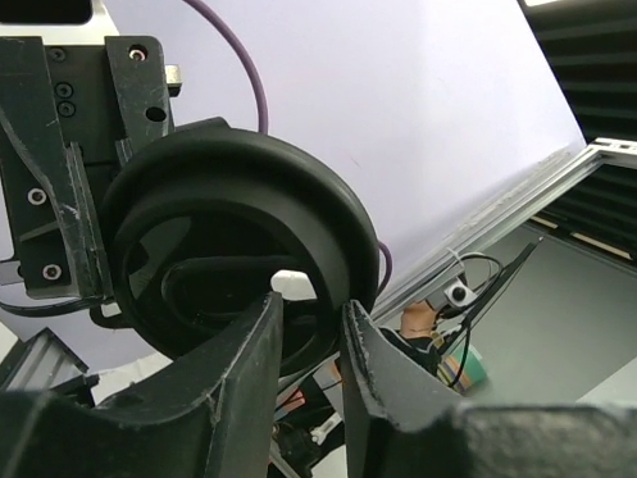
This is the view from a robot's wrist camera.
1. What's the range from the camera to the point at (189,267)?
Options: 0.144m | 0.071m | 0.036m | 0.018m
0.144m
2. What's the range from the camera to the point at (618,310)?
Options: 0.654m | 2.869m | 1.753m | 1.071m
2.869m
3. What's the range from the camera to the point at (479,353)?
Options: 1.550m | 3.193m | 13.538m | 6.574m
3.193m
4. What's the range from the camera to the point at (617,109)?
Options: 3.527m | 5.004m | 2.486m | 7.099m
2.486m
